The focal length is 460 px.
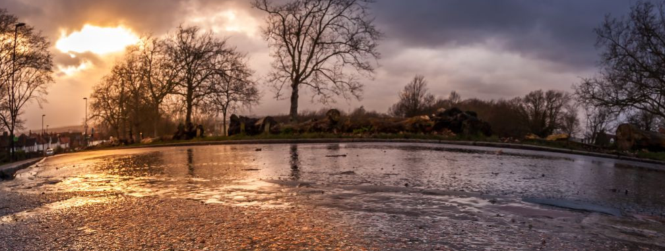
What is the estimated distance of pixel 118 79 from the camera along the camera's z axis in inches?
2017

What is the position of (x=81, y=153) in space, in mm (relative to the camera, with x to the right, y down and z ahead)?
(-12175, 1437, 24122)

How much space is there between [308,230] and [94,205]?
3626 millimetres

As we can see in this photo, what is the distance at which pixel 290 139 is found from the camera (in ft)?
78.8

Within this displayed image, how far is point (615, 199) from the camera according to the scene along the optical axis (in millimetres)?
7045

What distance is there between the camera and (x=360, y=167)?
11.2 m

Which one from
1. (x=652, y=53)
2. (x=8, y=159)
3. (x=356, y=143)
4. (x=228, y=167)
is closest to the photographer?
(x=228, y=167)

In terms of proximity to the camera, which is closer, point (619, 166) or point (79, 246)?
point (79, 246)

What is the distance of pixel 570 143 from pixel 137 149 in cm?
2227

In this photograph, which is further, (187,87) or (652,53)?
(187,87)

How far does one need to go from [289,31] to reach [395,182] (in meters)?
23.3

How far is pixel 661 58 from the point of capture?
27154 millimetres

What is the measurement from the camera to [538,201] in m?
6.52

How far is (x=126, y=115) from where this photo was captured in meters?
53.3

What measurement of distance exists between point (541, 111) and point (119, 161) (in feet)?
152

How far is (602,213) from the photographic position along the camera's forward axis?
18.9 ft

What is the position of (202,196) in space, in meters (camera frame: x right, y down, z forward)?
(-1.92, 1.08, 7.14)

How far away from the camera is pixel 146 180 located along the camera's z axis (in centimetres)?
970

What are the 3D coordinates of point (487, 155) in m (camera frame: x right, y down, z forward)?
(5.35, 1.05, 15.29)

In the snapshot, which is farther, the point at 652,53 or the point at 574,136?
the point at 574,136

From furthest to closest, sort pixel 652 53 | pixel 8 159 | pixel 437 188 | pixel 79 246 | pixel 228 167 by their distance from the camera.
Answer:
1. pixel 8 159
2. pixel 652 53
3. pixel 228 167
4. pixel 437 188
5. pixel 79 246

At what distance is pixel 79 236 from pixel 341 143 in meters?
17.9

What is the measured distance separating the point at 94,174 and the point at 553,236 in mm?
10457
